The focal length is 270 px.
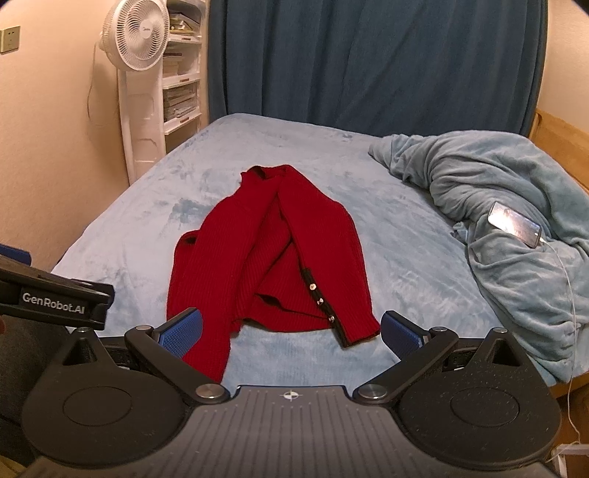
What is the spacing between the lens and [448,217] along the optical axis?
854 millimetres

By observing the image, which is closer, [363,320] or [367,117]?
[363,320]

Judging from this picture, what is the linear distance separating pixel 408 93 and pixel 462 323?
1.37 meters

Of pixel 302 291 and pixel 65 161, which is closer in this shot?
pixel 302 291

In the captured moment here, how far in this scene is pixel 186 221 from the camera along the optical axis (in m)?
0.62

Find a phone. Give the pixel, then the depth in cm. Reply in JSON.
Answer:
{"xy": [515, 223], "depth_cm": 55.2}

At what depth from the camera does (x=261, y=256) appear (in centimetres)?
51.3

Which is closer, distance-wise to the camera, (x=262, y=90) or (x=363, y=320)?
(x=363, y=320)

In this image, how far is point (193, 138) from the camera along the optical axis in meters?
1.14

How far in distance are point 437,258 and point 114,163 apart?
145.0 cm

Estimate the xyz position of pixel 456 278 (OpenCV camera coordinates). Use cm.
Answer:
(40.8, 8.0, 60.1)

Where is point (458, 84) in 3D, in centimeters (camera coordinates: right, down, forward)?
(98.3, -96.9, 120.4)

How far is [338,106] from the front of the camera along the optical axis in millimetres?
1480

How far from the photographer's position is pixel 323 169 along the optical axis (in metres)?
1.00

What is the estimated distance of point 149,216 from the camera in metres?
0.62

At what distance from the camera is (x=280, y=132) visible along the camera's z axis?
1333 millimetres

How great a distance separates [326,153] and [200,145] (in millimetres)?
547

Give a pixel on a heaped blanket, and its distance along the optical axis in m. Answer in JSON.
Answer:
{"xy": [497, 191], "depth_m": 0.638}

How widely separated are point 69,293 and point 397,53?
1695 mm
